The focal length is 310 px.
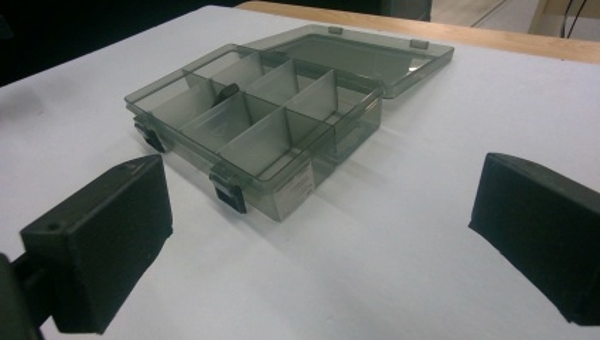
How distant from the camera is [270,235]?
0.651 ft

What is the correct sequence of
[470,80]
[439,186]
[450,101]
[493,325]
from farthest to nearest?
[470,80] → [450,101] → [439,186] → [493,325]

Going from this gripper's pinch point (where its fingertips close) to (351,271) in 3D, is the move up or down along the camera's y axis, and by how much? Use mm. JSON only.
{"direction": "down", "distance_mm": 51}

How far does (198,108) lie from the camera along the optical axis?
28.8cm

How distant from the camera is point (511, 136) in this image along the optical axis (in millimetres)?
231

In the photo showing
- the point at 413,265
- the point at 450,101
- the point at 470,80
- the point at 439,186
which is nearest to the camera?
the point at 413,265

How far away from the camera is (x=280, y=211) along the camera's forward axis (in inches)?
7.81

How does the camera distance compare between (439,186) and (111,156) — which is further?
(111,156)

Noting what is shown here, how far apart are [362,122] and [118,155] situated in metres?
0.228

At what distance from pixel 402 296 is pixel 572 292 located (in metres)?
0.106

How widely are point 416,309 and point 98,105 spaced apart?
400 mm

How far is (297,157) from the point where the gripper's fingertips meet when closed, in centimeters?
7.7

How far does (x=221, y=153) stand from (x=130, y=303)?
0.104 m

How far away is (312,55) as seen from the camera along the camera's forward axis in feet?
1.242

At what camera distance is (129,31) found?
646 mm

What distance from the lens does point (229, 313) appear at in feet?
0.544

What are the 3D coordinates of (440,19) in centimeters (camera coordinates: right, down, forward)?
(101.9, -108.5, 220.3)

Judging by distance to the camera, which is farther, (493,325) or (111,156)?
(111,156)

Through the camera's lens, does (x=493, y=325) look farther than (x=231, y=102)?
No

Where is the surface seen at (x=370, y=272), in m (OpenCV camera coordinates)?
(0.039, 0.057, 0.171)

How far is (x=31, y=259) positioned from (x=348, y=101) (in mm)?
246

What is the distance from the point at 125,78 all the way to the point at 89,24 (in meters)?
0.288

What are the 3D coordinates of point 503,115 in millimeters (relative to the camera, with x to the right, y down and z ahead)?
(167, -44, 250)

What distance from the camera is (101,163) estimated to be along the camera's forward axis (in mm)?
285

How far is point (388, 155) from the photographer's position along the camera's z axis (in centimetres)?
23.7

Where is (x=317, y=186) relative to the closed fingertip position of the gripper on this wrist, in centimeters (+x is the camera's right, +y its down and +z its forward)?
(0.4, 0.5, 11.1)

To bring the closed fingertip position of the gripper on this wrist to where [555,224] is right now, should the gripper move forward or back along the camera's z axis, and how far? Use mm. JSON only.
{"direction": "back", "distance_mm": 48}
